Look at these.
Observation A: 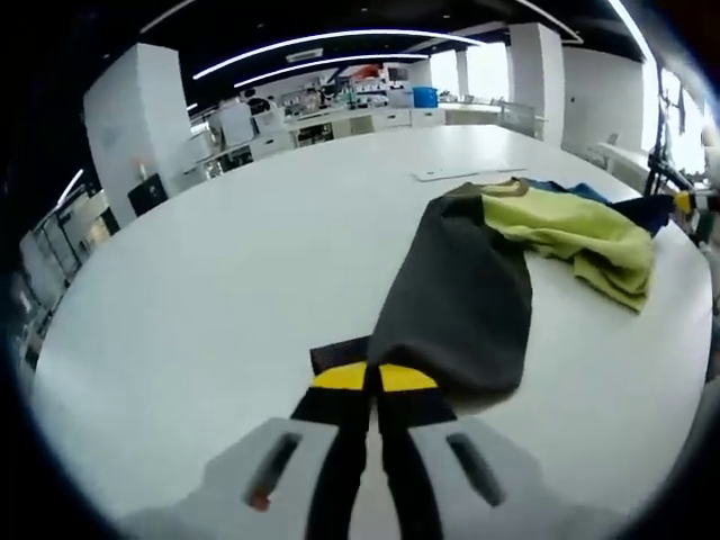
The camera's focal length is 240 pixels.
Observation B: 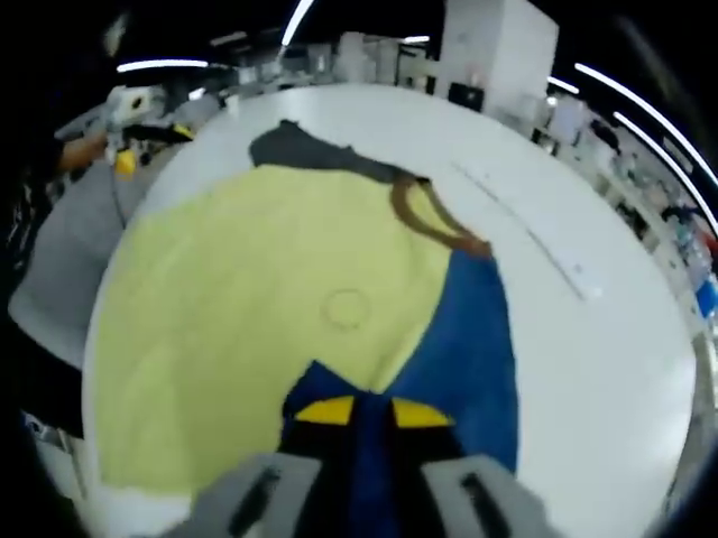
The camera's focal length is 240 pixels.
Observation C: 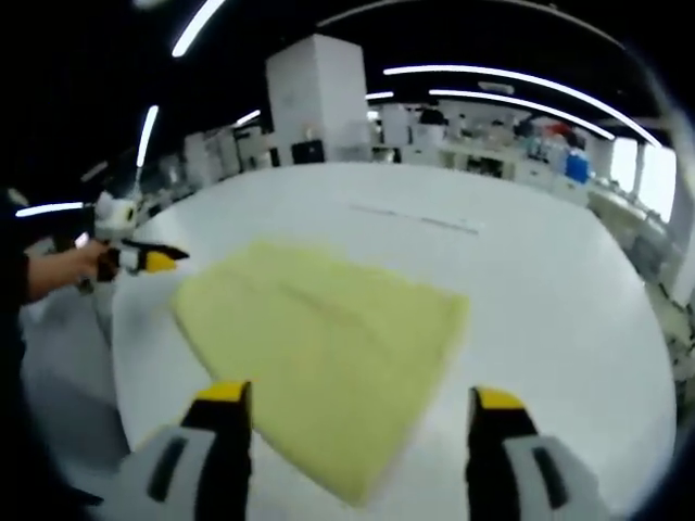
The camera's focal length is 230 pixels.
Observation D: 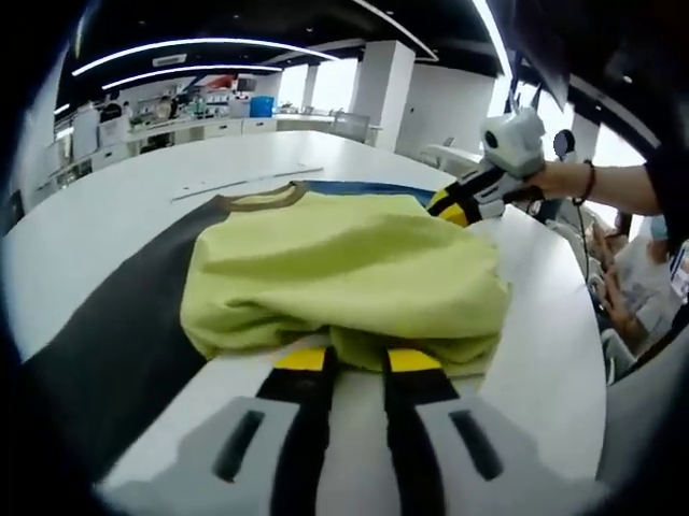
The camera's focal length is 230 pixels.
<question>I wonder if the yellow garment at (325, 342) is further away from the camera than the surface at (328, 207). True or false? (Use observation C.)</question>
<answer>false</answer>
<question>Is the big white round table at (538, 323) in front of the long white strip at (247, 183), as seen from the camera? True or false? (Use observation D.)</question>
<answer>true</answer>
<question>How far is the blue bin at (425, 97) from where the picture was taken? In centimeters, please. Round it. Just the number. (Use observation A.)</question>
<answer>205</answer>
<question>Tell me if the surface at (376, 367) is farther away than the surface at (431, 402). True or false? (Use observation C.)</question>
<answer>true</answer>
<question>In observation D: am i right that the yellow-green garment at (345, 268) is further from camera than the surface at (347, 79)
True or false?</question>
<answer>false</answer>
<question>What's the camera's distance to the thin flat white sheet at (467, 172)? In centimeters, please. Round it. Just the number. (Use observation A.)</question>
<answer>42</answer>
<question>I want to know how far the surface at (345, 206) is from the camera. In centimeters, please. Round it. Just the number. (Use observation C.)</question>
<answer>51</answer>
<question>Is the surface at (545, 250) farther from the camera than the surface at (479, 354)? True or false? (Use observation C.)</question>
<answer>true</answer>
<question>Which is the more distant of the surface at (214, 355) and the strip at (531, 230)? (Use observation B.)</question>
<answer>strip at (531, 230)</answer>
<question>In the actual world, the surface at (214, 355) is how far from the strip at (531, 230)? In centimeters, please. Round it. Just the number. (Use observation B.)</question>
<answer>35</answer>
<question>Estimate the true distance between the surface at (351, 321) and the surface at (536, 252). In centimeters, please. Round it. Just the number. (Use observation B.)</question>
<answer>22</answer>
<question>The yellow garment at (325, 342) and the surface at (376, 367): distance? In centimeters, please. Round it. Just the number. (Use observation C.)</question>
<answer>5</answer>
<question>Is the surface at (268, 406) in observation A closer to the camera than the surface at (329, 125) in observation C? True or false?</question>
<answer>true</answer>
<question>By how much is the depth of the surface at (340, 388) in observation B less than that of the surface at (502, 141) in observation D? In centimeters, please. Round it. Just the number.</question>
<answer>7</answer>
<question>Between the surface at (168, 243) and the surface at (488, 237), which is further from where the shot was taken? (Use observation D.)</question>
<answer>surface at (488, 237)</answer>
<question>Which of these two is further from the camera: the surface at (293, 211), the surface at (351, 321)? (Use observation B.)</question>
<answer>surface at (293, 211)</answer>
